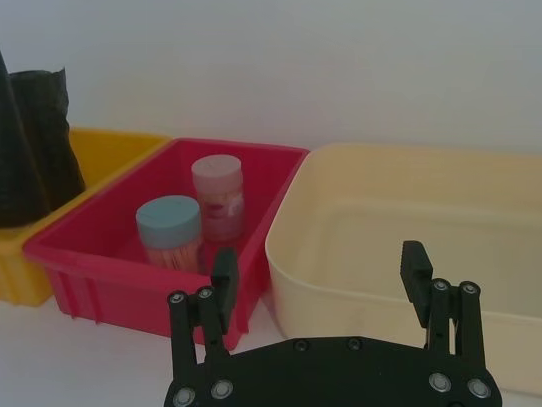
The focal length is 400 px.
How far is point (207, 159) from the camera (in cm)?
40.4
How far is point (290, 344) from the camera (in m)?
0.113
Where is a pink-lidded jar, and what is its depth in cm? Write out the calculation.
Pixel: (217, 174)
Edge pixels: (214, 155), (227, 240)
Size in pixels = sqrt((227 - 214)^2 + (240 - 155)^2) = 86 px
Real size ≈ 8.8 cm
Depth = focal length * real size / size in pixels = 400 * 8.8 / 86 = 40.9 cm
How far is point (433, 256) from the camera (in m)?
0.388
